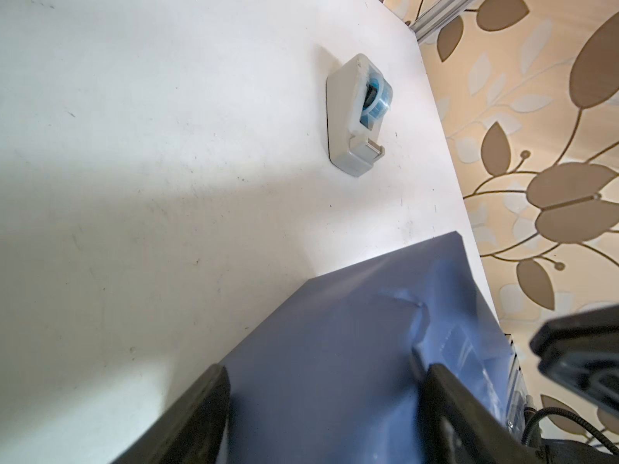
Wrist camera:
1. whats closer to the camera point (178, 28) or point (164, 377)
point (164, 377)
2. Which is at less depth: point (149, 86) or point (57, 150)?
point (57, 150)
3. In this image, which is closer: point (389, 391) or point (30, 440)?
point (389, 391)
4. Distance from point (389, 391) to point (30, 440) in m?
0.149
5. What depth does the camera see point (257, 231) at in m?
0.203
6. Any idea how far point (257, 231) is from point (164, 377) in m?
0.101
